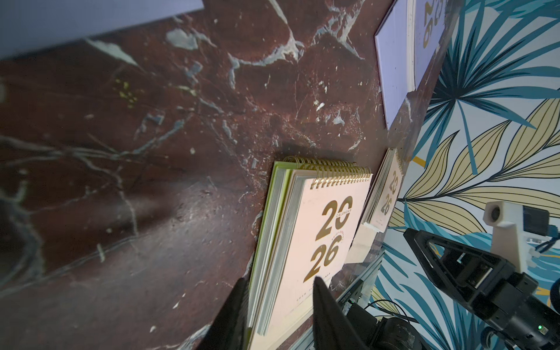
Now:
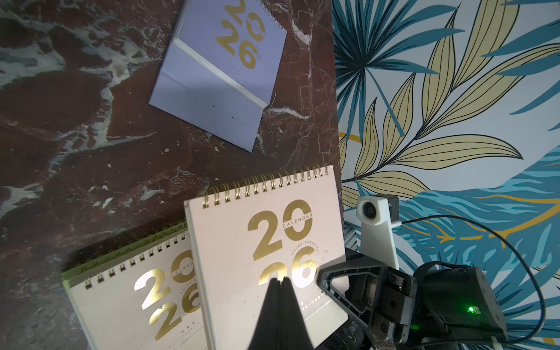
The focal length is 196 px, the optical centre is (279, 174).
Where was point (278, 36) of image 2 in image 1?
[440, 29]
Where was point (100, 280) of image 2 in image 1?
[317, 185]
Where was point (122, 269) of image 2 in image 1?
[328, 184]
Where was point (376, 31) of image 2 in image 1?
[482, 70]
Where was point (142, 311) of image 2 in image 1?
[313, 241]
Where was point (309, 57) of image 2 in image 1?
[432, 66]
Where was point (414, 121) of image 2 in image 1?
[492, 164]
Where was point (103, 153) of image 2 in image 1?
[339, 51]
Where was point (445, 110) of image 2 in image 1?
[531, 164]
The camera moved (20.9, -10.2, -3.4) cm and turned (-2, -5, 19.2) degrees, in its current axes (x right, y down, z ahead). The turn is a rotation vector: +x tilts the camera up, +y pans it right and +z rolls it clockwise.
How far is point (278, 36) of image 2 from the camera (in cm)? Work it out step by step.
In image 1: (440, 29)
Lens distortion: small, but non-square pixels can throw off triangulation
Depth by eye ≈ 33.7 cm
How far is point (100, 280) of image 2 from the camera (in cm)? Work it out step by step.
In image 1: (317, 185)
Lens distortion: small, but non-square pixels can throw off triangulation
Depth by eye ≈ 18.2 cm
